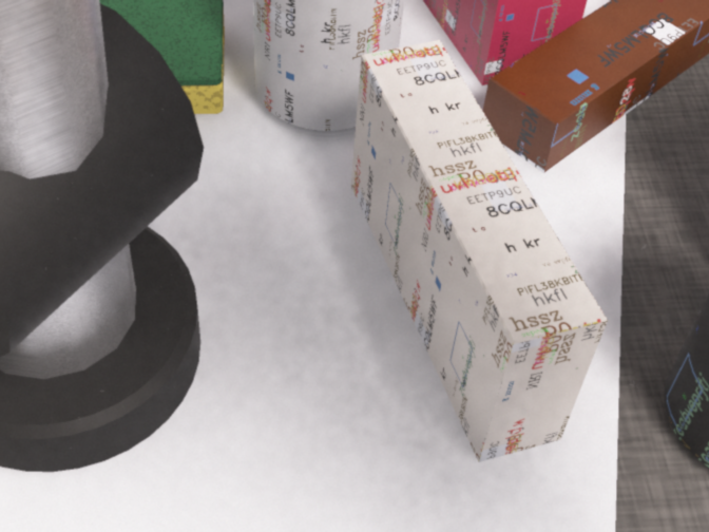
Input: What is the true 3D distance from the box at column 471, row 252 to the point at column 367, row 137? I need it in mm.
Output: 114mm
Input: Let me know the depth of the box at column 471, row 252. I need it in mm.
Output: 433mm
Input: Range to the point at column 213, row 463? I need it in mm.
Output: 467mm
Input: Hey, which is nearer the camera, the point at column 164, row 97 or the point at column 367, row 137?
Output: the point at column 164, row 97
